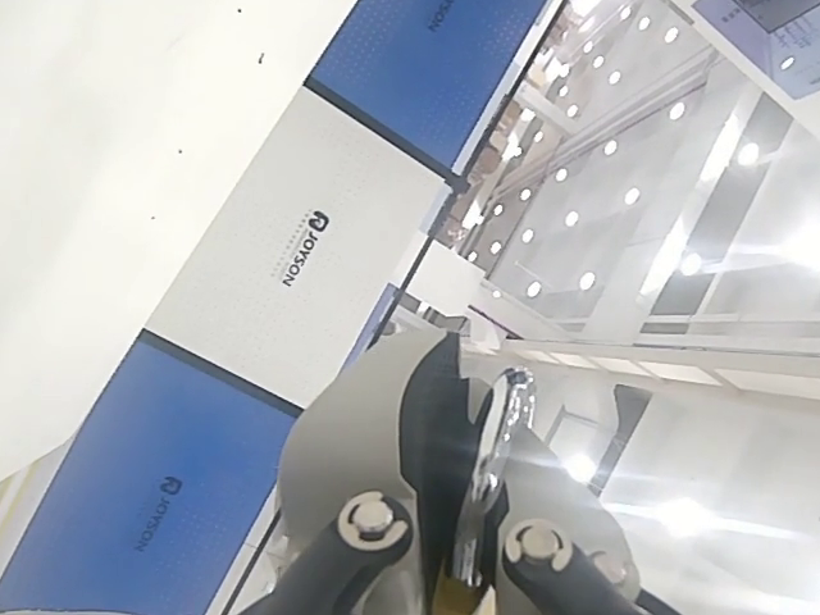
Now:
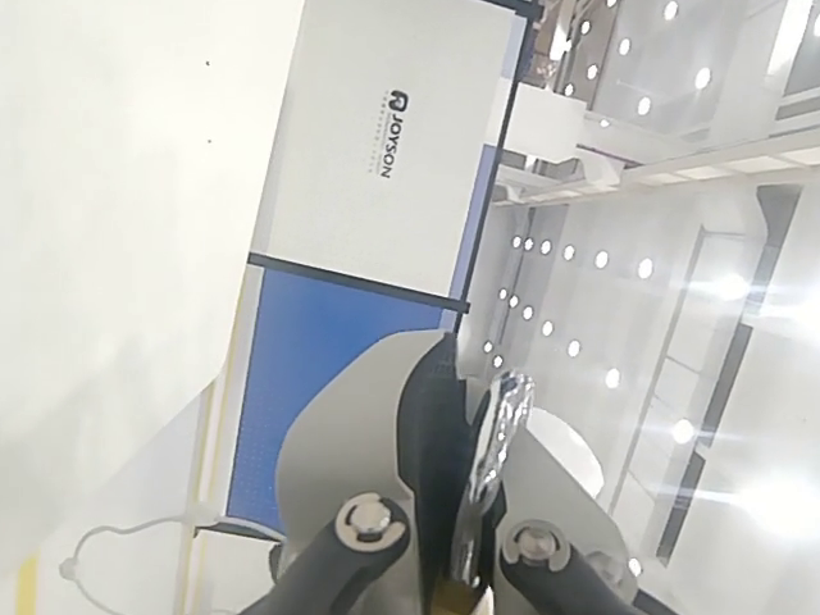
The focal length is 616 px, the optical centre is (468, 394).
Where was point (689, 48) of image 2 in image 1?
[581, 253]
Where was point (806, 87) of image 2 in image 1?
[668, 312]
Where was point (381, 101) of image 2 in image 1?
[302, 217]
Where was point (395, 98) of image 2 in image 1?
[316, 217]
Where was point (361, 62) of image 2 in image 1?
[299, 180]
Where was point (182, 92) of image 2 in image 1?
[148, 170]
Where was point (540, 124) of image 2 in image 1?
[442, 279]
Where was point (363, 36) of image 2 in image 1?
[301, 156]
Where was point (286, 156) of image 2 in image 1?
[192, 237]
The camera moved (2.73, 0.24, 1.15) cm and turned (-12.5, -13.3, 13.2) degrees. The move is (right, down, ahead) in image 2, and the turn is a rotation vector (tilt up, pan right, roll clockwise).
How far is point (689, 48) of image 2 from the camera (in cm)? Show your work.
In image 1: (581, 253)
Lens distortion: small
With the camera's turn undone = (581, 253) rotated by (12.5, 13.3, -13.2) degrees = (695, 41)
Disparity in y = 41 - 48 = -7 px, too small to triangulate
Depth by eye ≈ 770.5 cm
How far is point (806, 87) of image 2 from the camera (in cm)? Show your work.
In image 1: (668, 312)
Lens distortion: too large to triangulate
Depth by eye ≈ 561.3 cm
